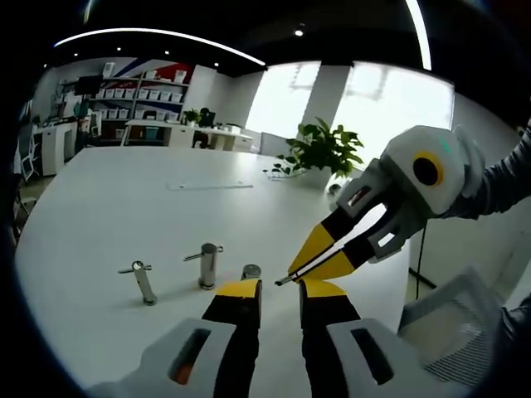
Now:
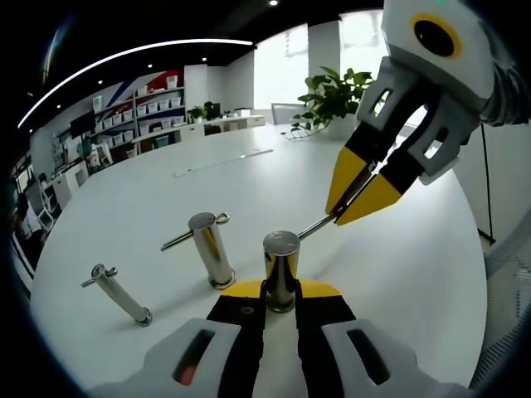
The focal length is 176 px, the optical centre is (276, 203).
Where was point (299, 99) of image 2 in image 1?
[287, 140]
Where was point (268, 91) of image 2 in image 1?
[263, 116]
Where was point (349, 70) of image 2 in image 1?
[340, 126]
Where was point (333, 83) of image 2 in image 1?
[322, 135]
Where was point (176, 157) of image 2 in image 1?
[171, 166]
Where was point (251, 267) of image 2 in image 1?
[226, 279]
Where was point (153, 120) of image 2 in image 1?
[150, 107]
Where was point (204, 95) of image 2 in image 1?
[204, 100]
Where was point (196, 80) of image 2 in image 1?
[202, 82]
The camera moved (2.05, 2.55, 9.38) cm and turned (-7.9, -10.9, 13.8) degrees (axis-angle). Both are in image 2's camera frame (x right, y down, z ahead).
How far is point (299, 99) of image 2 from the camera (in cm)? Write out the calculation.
Same point in image 1: (287, 140)
Lens distortion: too large to triangulate
Depth by eye ≈ 72.0 cm
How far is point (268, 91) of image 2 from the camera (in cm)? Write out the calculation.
Same point in image 1: (263, 116)
Lens distortion: too large to triangulate
Depth by eye ≈ 348.0 cm
